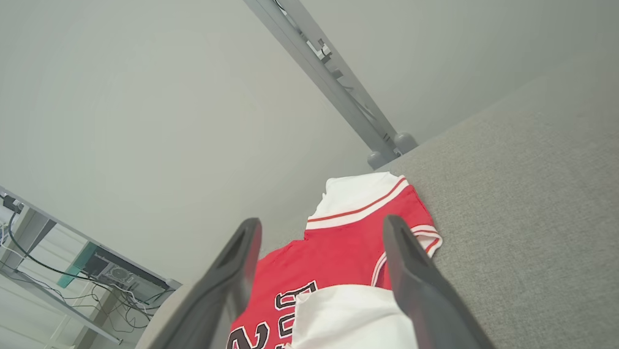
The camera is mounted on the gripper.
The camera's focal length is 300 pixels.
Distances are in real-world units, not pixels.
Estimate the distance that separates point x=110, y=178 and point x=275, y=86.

52.3 centimetres.

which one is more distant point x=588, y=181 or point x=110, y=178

Point x=110, y=178.

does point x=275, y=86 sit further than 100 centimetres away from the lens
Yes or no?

No.

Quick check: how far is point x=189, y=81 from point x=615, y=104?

66.3 centimetres.

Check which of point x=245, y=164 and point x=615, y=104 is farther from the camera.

Point x=245, y=164.

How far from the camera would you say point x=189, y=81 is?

65.1 centimetres.

